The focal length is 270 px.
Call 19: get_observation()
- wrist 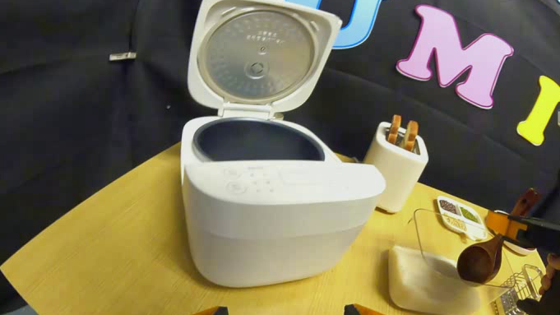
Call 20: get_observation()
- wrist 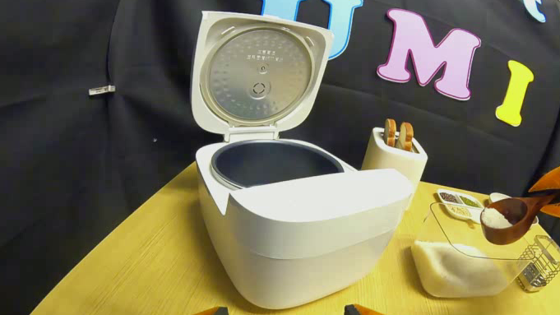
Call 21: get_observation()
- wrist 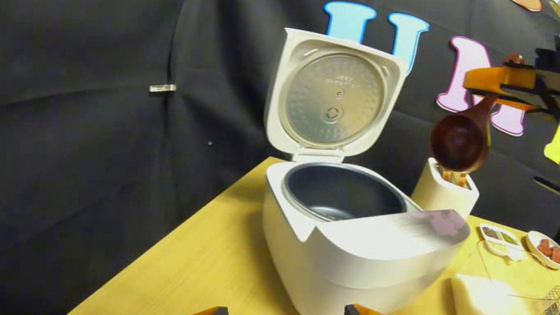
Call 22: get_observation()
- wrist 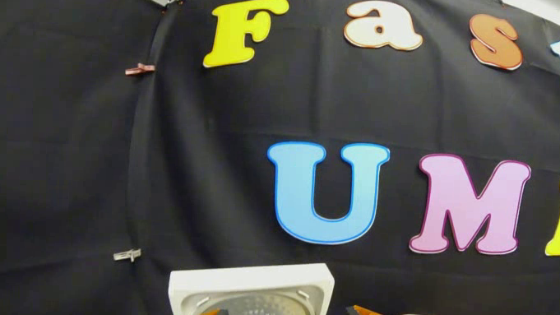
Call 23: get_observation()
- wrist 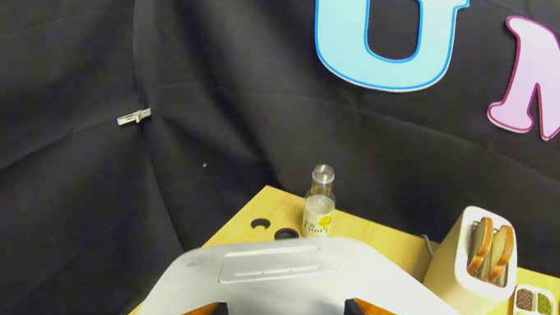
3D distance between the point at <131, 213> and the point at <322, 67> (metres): 0.735
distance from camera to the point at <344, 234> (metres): 0.548
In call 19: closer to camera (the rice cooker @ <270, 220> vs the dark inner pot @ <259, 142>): rice cooker
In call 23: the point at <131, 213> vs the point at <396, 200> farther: point at <131, 213>
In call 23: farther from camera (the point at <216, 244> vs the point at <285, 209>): point at <285, 209>
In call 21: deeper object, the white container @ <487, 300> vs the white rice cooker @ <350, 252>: white container
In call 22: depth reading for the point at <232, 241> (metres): 0.720
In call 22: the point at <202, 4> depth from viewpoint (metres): 0.900
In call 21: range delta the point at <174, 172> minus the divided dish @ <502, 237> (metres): 0.399
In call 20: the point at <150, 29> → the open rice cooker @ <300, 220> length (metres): 0.880
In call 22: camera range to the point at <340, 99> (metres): 0.692
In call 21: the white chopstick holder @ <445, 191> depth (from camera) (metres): 0.477
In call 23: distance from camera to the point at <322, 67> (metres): 0.528
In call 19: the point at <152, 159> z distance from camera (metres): 0.566
